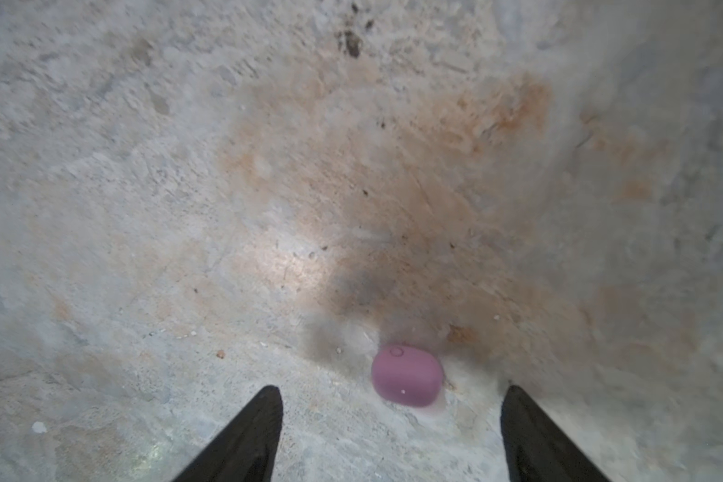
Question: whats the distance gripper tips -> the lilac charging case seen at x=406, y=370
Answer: Around 0.5 inches

